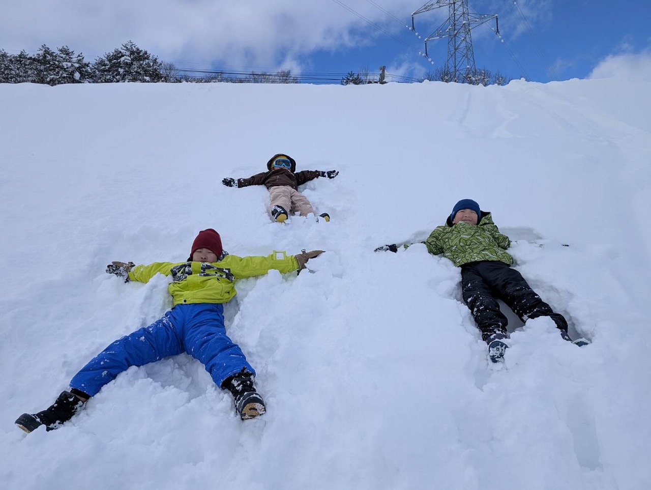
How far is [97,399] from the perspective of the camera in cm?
175

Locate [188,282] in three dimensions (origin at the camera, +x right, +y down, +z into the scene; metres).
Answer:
(-1.12, 0.31, 2.60)

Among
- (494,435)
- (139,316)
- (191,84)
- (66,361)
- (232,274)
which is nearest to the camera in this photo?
(494,435)

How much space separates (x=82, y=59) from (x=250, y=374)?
96.4 ft

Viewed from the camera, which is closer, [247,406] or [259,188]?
[247,406]

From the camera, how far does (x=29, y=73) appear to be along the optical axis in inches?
902

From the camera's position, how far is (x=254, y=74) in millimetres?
24938

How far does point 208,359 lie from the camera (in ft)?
6.63

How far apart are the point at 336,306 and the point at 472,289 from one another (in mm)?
1049

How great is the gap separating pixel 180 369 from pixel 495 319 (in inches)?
83.4

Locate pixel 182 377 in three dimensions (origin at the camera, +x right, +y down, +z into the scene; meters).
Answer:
(-0.92, 0.85, 2.05)

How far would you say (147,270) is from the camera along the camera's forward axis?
9.17ft

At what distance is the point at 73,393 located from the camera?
1.73 m

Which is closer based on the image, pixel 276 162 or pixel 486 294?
pixel 486 294

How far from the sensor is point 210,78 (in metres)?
22.5

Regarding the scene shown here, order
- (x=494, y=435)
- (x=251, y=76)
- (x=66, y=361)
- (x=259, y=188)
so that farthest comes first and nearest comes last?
(x=251, y=76), (x=259, y=188), (x=66, y=361), (x=494, y=435)

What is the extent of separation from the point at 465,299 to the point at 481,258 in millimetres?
506

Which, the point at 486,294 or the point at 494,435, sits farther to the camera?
the point at 486,294

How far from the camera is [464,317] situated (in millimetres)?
2176

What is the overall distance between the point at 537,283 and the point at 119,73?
2828 centimetres

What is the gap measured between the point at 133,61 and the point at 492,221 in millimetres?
27141

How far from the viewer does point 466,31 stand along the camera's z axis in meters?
17.9

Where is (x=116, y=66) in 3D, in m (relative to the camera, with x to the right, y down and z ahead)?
(-14.56, -12.41, 22.25)
